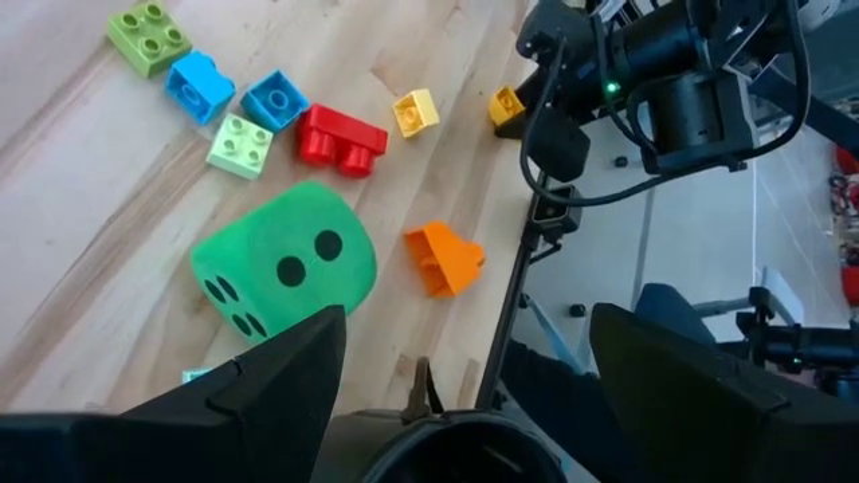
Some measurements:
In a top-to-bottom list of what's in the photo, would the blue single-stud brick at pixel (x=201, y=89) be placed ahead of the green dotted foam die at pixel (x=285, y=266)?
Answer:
yes
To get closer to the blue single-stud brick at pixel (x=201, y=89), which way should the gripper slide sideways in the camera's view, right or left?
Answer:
left
